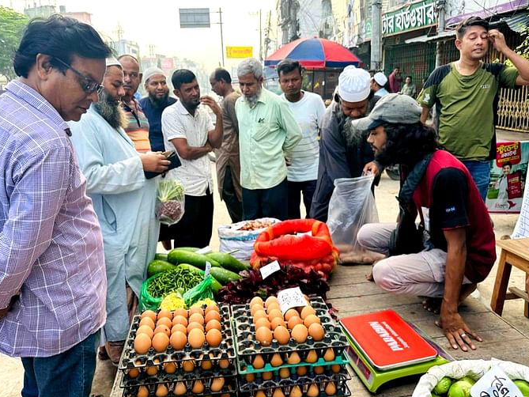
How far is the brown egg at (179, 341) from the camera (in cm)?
157.8
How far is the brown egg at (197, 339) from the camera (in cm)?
159.2
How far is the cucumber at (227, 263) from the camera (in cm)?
318.4
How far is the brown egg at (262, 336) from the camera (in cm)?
157.1
